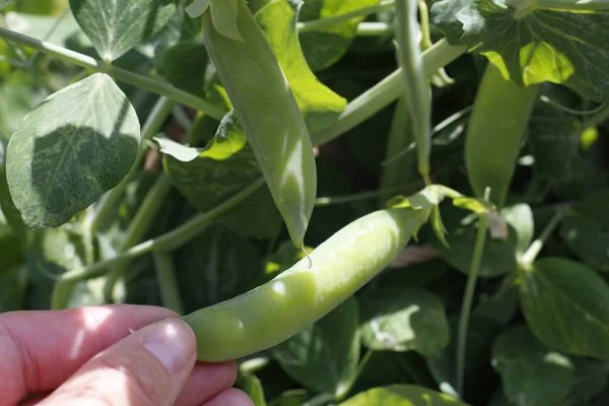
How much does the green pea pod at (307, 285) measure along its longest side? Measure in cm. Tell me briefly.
Probably 7.7 centimeters.

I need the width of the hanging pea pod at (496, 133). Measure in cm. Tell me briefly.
Close to 1.8 centimeters.

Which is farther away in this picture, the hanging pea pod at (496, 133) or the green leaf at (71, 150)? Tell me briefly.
The hanging pea pod sits farther back.

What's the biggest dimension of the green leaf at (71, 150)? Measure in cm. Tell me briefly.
4.5 centimeters or so.

